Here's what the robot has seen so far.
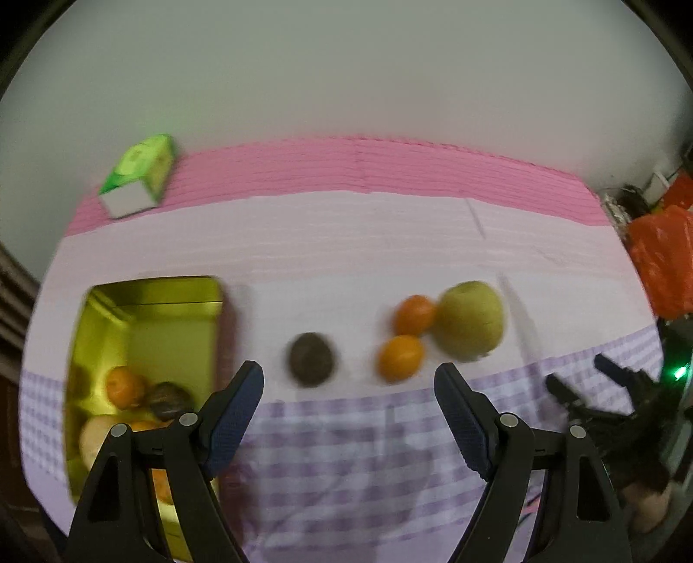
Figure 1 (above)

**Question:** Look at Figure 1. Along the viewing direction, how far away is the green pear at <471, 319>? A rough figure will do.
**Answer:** 8 inches

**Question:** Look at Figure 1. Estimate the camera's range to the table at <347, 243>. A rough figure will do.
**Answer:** 12 inches

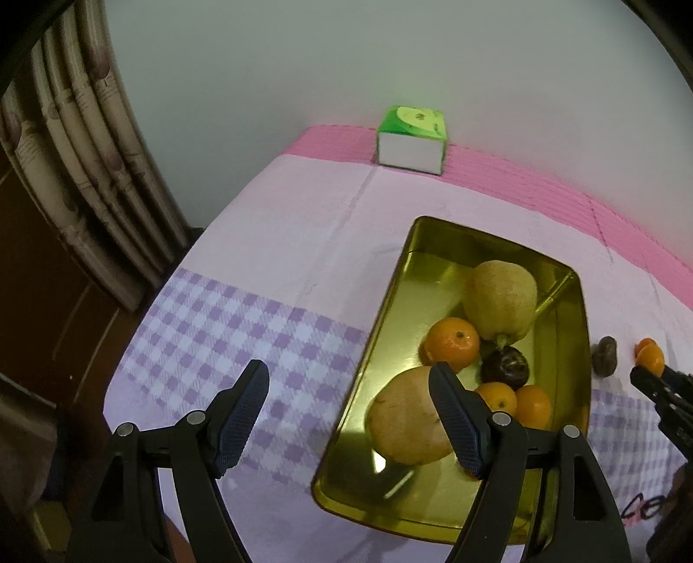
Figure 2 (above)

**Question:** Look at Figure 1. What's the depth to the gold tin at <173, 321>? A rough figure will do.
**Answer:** 9 inches

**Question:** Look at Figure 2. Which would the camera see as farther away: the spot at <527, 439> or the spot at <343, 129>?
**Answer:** The spot at <343, 129>

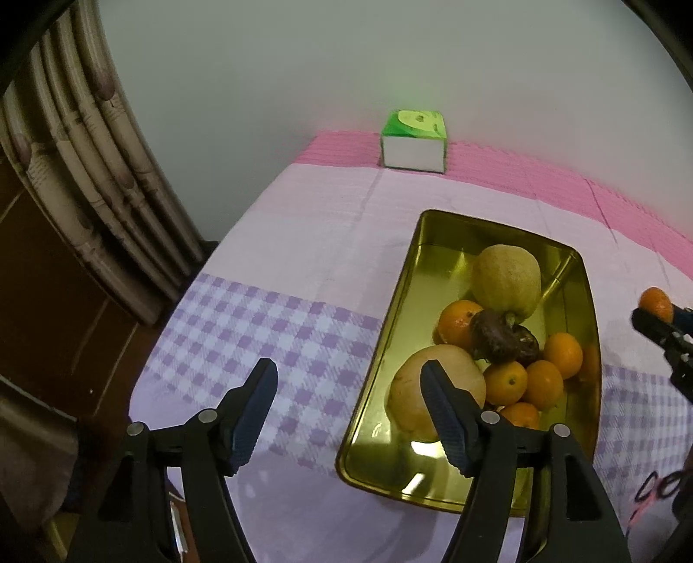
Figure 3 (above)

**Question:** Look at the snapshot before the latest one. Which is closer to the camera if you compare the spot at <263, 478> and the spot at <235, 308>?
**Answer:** The spot at <263, 478>

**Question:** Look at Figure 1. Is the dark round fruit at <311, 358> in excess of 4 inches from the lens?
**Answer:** Yes

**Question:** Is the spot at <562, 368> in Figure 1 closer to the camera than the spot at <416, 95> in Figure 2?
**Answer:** Yes

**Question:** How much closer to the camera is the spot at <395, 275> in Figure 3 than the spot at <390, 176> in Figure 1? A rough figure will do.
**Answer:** 4 inches

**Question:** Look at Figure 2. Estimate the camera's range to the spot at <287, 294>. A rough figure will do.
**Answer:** 9 inches

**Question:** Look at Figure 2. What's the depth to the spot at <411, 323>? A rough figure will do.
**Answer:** 8 inches

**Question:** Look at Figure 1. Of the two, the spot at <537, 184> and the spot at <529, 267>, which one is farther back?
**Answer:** The spot at <537, 184>

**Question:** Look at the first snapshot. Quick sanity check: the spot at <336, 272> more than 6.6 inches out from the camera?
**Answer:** Yes

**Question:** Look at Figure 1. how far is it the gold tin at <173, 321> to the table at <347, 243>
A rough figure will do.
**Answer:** 8 inches

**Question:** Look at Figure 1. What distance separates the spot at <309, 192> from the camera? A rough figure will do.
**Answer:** 13 inches

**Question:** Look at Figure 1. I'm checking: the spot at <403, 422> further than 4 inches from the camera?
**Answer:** Yes

